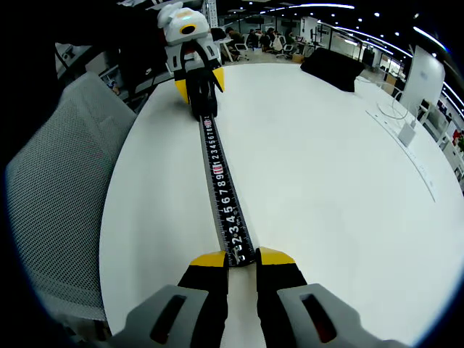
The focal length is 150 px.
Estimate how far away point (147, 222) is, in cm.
14.8
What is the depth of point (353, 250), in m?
0.112
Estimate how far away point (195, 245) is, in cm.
13.3
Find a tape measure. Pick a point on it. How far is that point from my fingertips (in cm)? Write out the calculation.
Where the fingertips would meet: at (242, 248), depth ≈ 12.5 cm
Tape measure: at (229, 220), depth ≈ 13.6 cm
Forward = object depth - fingertip depth = 13.6 - 12.5 = 1.1 cm
Right of the fingertips ≈ -1.1 cm
Down from the fingertips ≈ -2.3 cm
Straight-line distance = √(forward² + right² + down²) = √(1.1² + (-1.1)² + (-2.3)²) = 2.8 cm
